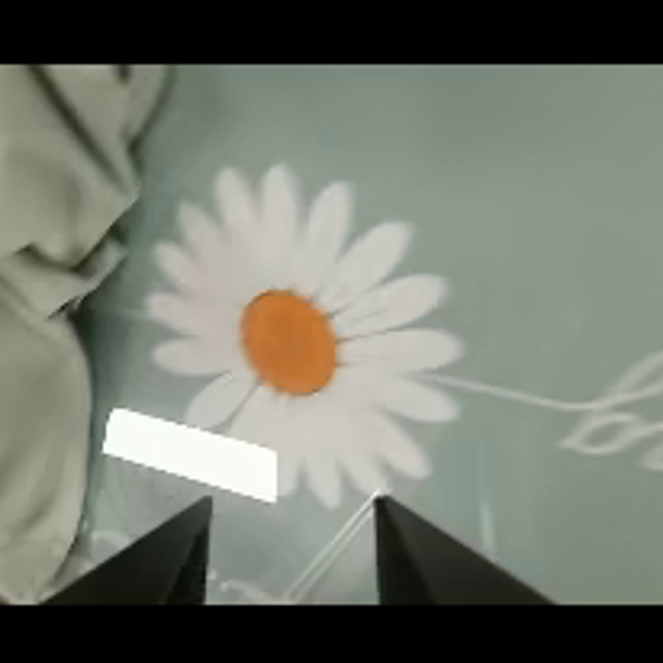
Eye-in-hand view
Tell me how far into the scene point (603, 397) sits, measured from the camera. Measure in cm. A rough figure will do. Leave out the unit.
23
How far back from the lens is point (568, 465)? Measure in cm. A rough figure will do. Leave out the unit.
24
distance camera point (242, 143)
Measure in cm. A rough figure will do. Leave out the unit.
26
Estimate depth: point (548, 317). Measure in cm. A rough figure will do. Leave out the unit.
23
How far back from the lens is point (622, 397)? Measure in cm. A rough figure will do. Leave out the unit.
22
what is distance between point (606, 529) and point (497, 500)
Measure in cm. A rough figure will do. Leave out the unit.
3
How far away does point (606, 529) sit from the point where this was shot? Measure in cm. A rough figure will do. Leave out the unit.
24
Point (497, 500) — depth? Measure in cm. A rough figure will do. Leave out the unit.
25
